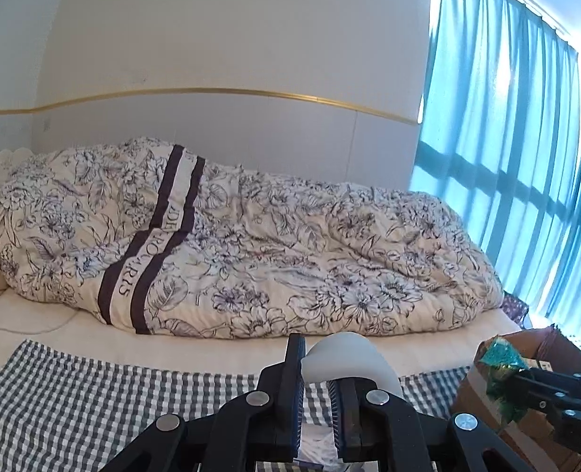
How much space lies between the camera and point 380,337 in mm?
584

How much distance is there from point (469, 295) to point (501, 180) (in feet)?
4.330

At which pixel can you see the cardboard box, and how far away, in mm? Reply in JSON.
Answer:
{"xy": [466, 398], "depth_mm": 339}

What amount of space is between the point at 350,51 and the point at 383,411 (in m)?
1.416

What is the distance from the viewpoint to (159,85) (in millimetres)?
1112

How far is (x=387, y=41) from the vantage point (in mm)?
1111

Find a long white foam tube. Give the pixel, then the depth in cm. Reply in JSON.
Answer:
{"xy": [341, 360], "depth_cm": 8.7}

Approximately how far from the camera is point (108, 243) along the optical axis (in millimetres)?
673

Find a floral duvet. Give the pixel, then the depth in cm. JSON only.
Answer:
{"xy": [240, 247], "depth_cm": 79.6}

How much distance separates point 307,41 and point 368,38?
28.7cm

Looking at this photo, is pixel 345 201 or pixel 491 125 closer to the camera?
pixel 345 201

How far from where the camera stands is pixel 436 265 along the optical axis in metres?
0.695

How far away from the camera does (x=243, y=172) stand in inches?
41.36

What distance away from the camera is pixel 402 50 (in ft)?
3.701

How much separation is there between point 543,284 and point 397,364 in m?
2.202

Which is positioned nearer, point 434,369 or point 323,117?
point 434,369

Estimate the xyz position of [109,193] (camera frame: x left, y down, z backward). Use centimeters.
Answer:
(53.3, -13.9, -73.7)

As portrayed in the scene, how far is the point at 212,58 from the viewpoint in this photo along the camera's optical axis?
1.101 m

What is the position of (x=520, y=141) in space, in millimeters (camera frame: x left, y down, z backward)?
(-1441, -660, -1364)

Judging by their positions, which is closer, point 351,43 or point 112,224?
point 112,224
